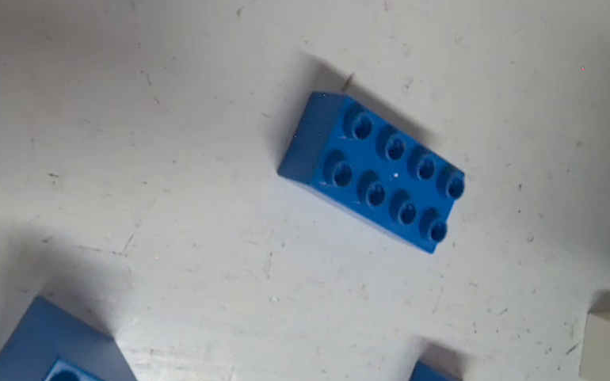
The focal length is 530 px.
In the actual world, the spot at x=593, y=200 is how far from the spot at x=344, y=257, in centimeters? 14.7cm.
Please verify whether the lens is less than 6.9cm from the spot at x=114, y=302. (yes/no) No.
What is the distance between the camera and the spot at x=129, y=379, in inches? 5.8in.
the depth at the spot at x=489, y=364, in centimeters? 28.2cm.
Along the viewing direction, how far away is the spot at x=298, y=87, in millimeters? 195mm.
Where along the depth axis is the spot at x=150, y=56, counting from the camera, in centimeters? 16.0cm.
